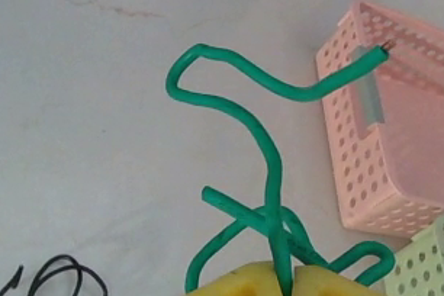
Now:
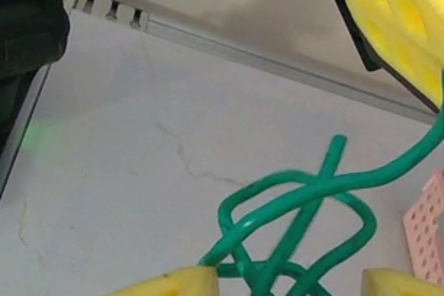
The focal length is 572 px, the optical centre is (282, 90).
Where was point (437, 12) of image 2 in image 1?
moved
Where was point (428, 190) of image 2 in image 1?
[344, 26]
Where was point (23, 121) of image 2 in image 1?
out of view
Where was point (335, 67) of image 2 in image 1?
out of view
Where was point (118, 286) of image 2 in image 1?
out of view
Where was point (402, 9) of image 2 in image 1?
moved
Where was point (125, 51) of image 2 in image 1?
out of view
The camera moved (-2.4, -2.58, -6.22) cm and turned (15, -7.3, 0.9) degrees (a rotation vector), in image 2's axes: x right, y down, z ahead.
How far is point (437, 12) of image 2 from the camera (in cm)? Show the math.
Match in image 1: it moved, so can't triangulate
Estimated depth ≈ 9.8 cm
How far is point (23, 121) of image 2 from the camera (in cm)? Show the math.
Match in image 1: out of view, so can't triangulate
Estimated depth ≈ 50.6 cm
